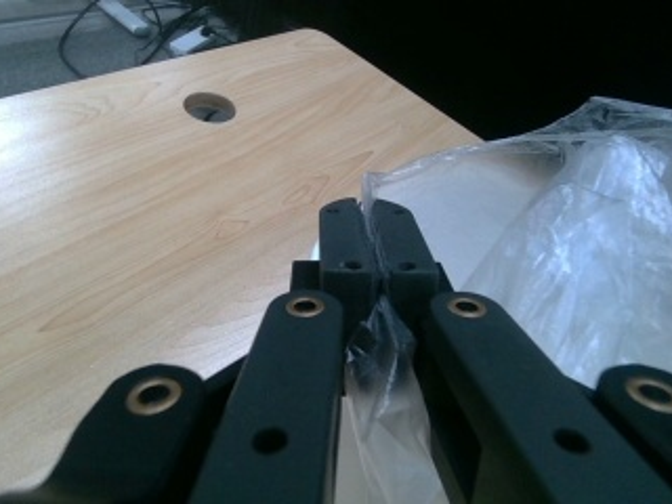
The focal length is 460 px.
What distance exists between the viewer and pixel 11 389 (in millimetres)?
234

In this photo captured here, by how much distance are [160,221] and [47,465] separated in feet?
0.56

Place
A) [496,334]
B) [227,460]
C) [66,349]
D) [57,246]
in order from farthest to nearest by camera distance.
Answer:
[57,246] → [66,349] → [496,334] → [227,460]

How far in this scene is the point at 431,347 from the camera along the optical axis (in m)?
0.07

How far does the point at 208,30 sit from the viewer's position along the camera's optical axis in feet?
5.58

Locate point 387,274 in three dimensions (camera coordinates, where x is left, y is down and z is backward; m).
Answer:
(-0.010, 0.004, -0.089)

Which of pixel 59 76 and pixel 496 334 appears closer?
pixel 496 334

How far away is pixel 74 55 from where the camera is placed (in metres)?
1.45

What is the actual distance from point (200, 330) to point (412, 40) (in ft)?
3.49

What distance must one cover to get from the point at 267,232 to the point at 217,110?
0.527ft

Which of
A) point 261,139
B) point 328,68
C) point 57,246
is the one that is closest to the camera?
point 57,246

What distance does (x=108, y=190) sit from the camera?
13.28 inches

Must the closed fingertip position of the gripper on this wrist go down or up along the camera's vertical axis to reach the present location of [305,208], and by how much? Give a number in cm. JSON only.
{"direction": "up", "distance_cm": 3.1}

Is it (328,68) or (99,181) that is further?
(328,68)

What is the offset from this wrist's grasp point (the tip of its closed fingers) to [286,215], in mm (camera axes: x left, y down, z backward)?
(44, -25, -265)

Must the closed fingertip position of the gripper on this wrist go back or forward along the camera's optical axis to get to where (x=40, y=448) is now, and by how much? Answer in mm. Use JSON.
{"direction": "forward", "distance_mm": 113}

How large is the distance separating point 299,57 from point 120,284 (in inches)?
14.83

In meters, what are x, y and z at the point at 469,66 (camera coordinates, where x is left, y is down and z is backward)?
(-0.299, -0.417, -1.019)

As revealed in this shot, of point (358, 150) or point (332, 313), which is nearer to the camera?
point (332, 313)

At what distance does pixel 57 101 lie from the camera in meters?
0.38

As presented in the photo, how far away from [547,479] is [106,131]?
1.352 ft

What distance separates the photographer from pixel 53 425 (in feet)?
0.75

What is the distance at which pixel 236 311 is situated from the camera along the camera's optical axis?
301 millimetres

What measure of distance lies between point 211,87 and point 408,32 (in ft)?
2.75

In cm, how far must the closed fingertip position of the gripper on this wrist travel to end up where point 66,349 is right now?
22.3

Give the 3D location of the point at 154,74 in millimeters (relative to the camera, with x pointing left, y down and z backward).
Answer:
(179, -175, -446)

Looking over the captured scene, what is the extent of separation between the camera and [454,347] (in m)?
0.07
